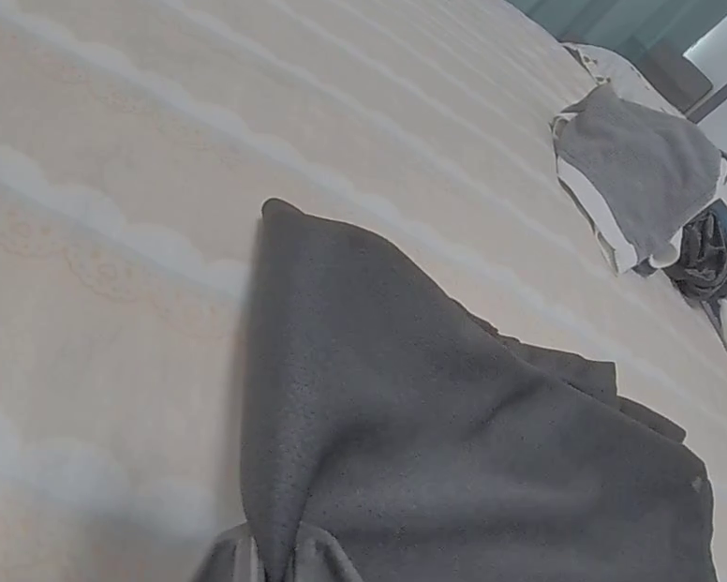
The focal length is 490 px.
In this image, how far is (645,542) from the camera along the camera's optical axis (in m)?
0.216

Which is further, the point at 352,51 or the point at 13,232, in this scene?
the point at 352,51

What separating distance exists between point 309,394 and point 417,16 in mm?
477

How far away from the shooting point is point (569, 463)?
20.0cm

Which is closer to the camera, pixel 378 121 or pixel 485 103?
pixel 378 121

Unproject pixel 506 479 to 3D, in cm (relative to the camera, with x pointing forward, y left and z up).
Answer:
(17.4, -5.4, -6.9)

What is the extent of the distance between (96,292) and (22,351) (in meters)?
0.028

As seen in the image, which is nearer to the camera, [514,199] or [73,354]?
[73,354]

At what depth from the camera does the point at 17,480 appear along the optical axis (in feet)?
0.284

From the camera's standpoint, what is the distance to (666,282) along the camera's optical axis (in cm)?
54.0

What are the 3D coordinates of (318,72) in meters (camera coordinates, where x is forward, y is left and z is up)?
(0.268, 0.023, 0.126)

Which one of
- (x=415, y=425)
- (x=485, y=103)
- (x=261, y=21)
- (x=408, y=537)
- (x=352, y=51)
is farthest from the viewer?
(x=485, y=103)

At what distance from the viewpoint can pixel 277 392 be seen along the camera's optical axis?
0.418 ft

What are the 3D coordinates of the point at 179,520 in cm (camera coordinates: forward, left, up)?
(10.7, 4.3, -5.7)

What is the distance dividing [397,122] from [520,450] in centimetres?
20.1

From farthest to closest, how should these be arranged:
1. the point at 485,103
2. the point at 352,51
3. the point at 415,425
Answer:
the point at 485,103, the point at 352,51, the point at 415,425

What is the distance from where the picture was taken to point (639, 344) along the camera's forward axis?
36.9 centimetres

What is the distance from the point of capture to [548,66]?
82.5 cm

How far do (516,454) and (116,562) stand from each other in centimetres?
14.5

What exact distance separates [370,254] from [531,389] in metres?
0.090

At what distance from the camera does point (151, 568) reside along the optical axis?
0.097 m

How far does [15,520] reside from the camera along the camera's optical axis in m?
0.082

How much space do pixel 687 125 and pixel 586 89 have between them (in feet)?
1.821
